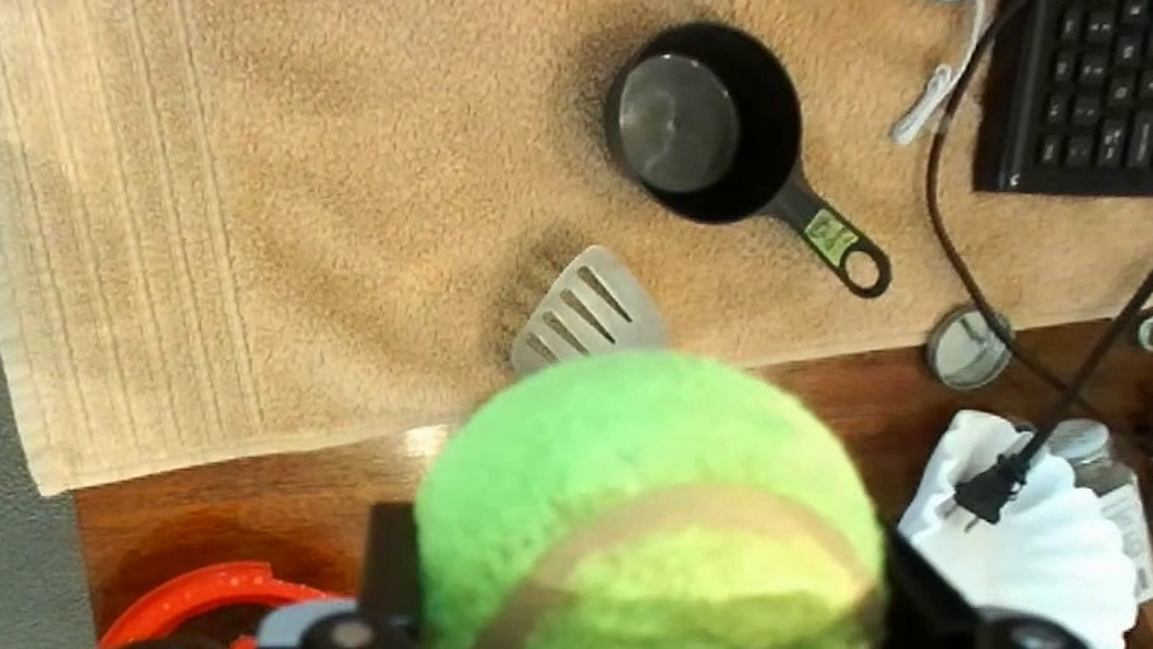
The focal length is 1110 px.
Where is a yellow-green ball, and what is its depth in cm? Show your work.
Location: (648, 583)
Opposite edges: (422, 580), (882, 580)
Span in pixels = 882 - 422 = 460 px
True span: about 5.8 cm
Depth = focal length * true span / span in pixels = 1110 * 5.8 / 460 = 14.0 cm
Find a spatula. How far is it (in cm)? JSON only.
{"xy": [593, 306], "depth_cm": 51.2}
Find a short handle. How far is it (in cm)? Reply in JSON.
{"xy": [820, 226], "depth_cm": 51.2}
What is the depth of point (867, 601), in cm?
13.9
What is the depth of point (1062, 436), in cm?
58.2
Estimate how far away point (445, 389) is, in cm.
53.4
